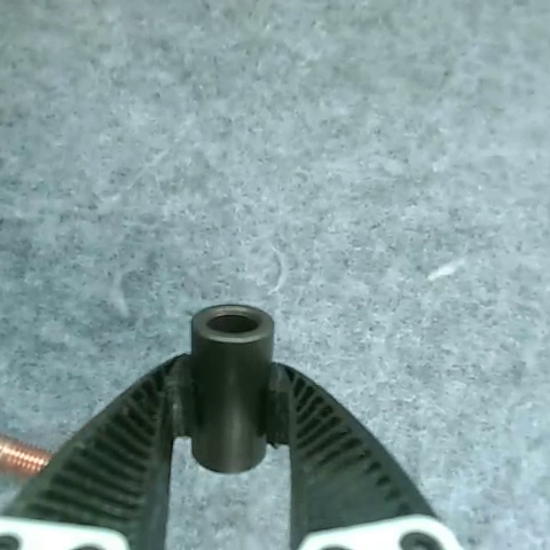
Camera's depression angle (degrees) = 83 deg
